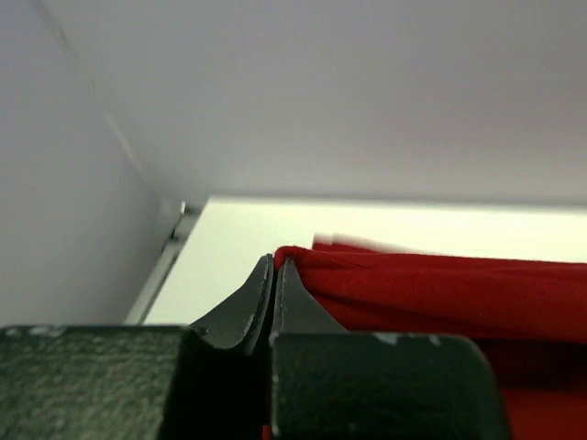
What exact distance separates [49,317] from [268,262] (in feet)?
0.555

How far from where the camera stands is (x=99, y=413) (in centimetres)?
2.8

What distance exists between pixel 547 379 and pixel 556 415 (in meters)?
0.014

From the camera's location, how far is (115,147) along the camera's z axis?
262 mm

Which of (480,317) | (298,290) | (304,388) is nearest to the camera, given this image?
(304,388)

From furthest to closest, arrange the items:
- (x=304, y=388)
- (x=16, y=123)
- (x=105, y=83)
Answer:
1. (x=105, y=83)
2. (x=16, y=123)
3. (x=304, y=388)

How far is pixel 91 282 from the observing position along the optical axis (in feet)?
0.805

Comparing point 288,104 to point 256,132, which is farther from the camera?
point 256,132

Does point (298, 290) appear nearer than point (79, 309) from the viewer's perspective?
Yes

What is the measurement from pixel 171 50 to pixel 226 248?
127 mm

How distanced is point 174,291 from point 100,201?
0.282 ft

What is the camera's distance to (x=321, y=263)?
16.3 centimetres

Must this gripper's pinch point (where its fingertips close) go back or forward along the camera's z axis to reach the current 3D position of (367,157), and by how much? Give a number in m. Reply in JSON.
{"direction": "forward", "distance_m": 0.074}

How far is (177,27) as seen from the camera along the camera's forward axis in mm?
190

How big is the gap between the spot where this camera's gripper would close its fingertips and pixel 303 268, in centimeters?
1.5

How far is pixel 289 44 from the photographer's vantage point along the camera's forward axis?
18.1 centimetres

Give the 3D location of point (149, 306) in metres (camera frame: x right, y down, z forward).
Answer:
(-0.102, 0.060, 0.255)

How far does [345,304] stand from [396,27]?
0.128 metres

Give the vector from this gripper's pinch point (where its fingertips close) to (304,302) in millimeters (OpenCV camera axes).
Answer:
(9, 3, -55)

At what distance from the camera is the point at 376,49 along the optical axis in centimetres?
17.2

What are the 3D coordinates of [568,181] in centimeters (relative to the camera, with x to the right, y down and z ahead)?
(15.5, -2.3, 19.9)

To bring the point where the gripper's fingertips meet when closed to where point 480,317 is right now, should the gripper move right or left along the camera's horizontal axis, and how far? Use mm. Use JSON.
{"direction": "right", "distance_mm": 87}

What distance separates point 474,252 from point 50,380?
0.214 meters

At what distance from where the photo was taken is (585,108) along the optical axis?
0.551 feet

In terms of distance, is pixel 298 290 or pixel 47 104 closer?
pixel 298 290

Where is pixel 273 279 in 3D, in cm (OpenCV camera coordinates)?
(-0.6, 1.8, 11.4)

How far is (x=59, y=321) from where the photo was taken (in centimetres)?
22.3
